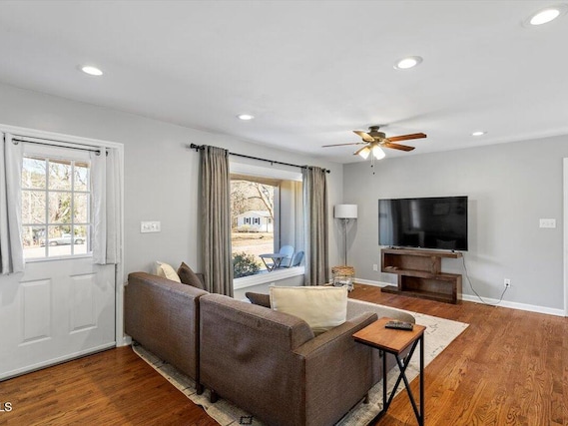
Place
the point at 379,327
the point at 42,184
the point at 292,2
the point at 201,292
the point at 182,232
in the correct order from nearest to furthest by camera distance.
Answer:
the point at 292,2 → the point at 379,327 → the point at 201,292 → the point at 42,184 → the point at 182,232

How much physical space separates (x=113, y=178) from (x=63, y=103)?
2.59ft

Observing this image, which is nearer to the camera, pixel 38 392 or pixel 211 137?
pixel 38 392

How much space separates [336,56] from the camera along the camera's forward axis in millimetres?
2116

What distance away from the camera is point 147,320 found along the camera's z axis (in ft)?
9.67

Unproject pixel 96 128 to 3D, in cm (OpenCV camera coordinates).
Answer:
(-188, -85, 317)

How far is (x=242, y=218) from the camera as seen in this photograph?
512 centimetres

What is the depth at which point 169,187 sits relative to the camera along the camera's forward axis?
12.1 feet

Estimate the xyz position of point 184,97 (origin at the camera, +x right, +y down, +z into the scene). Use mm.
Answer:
(-929, -1083, 2905)

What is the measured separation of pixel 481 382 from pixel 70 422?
3113mm

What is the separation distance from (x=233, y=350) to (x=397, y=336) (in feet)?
3.55

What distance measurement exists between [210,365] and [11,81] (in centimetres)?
281

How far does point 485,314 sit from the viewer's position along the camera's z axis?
4165mm

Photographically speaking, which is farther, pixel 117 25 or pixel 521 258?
pixel 521 258

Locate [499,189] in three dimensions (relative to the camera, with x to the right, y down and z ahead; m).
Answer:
(3.31, -0.37, 4.54)

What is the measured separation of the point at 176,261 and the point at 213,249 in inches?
18.0

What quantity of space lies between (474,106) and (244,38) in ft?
7.96

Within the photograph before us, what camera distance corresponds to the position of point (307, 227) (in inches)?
216

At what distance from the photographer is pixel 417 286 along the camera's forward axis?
209 inches

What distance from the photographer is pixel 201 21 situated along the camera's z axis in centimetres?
177

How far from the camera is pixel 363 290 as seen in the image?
18.4 feet

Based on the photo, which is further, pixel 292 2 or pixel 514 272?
pixel 514 272

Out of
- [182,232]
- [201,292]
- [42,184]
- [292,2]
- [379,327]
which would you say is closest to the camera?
[292,2]
